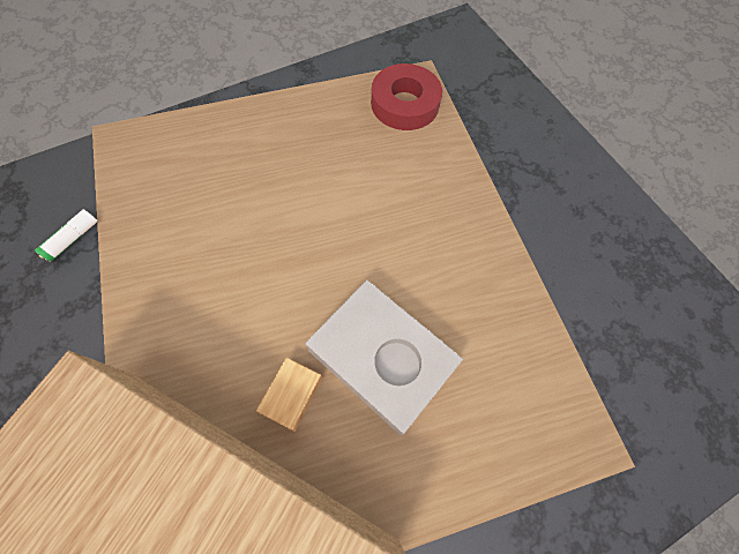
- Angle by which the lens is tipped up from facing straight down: 23 deg
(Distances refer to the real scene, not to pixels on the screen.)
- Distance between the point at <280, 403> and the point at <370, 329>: 8 cm
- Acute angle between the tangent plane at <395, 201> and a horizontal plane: 0 deg
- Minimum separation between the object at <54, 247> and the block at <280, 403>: 21 cm
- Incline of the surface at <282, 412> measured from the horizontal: 0 deg
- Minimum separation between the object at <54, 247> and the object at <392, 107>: 28 cm
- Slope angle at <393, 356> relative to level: 0 deg
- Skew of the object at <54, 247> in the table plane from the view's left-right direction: 54 deg
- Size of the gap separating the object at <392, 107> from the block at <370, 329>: 18 cm
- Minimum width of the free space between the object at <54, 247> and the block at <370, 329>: 22 cm
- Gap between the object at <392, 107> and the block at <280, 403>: 25 cm
